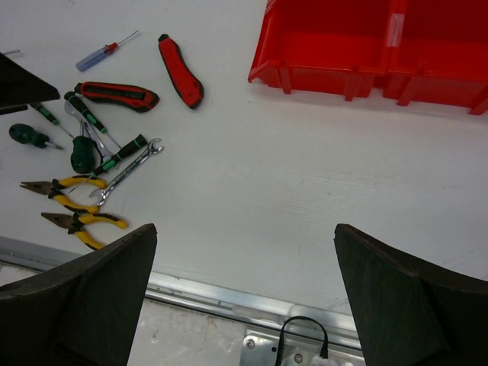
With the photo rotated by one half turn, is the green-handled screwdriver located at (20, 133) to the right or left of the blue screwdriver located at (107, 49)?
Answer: right
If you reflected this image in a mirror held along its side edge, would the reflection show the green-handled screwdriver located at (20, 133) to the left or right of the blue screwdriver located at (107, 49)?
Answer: right
